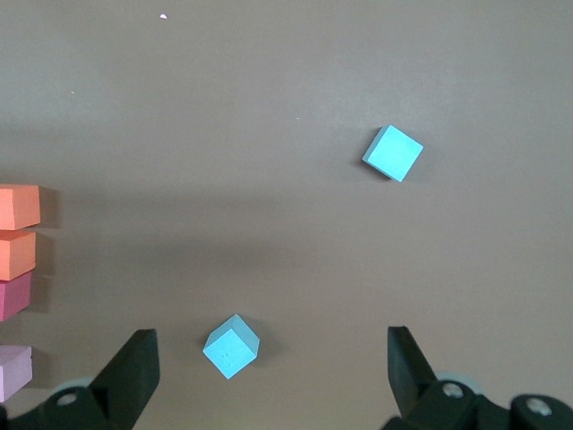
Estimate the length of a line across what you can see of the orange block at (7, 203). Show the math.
Physical span: about 6.5 cm
Edges: (7, 185), (7, 229)
Span in pixels = 229 - 185 = 44 px
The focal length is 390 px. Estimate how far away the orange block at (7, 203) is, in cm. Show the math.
Distance = focal length * physical span / span in pixels = 390 * 6.5 / 44 = 57.6 cm
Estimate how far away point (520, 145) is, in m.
0.612
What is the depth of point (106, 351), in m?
0.660
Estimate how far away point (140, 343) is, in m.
0.140
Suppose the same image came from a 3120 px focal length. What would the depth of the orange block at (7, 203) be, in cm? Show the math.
Distance = focal length * physical span / span in pixels = 3120 * 6.5 / 44 = 460.9 cm
